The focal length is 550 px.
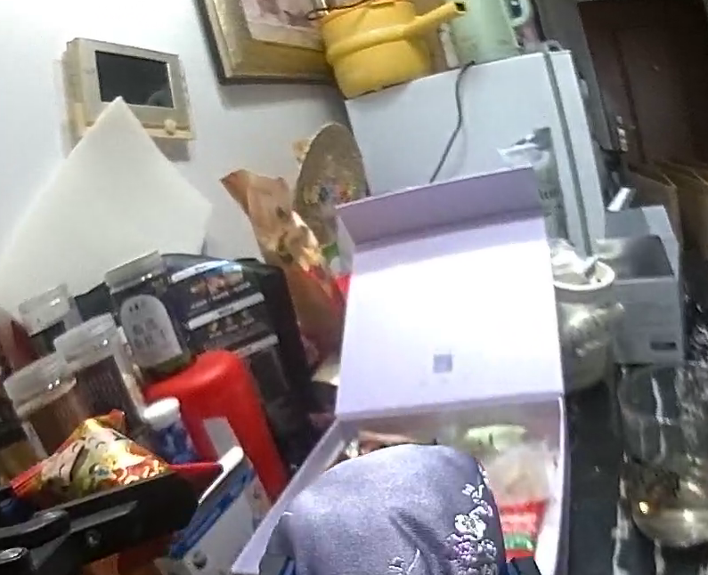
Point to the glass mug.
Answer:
[679, 457]

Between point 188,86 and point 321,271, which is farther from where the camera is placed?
point 188,86

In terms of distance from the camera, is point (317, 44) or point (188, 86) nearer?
point (188, 86)

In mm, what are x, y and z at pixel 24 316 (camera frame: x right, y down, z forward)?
(-329, 10, 480)

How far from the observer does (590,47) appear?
11.226 feet

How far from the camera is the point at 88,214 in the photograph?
632 mm

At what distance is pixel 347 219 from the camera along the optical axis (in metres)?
0.638

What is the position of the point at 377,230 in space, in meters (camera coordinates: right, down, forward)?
(0.026, -0.067, 0.643)

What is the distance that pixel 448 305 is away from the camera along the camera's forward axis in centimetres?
55.0

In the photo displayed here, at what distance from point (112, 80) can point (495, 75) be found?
75.2 cm

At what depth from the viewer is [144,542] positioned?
0.145 meters

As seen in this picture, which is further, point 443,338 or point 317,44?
point 317,44

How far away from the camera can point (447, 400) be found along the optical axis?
1.610ft

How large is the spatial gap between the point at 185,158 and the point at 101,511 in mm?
788

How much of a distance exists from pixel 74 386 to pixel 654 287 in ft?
1.923

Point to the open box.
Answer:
(448,342)

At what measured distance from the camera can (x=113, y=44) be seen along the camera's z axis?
698 mm

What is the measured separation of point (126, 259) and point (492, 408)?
48.5 centimetres

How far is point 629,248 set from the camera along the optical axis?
1.821 ft

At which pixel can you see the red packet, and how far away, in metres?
(101, 465), 0.159 metres
